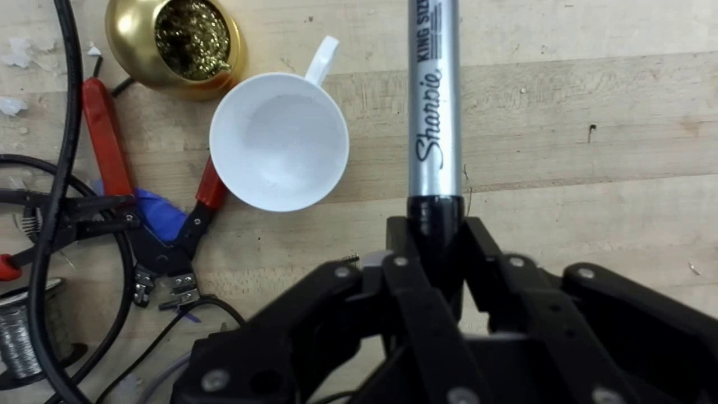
The distance separating the gold ball-shaped tip cleaner at (174, 45) and the white mug cup at (280, 142) is roughly 8.8 cm.
The distance separating point (168, 220) and point (472, 71) is roughly 24.4 cm.
The distance separating point (614, 58) and point (48, 160) is roughly 41.1 cm.
The distance separating point (643, 47) and point (580, 123) is roughly 6.9 cm.
The z-distance from the camera to the white mug cup at (280, 142) is 28.7 cm.
The gold ball-shaped tip cleaner at (174, 45) sits 22.8 cm from the camera.
In the comparison between point (462, 359) and point (168, 220), the closer to the camera is point (462, 359).
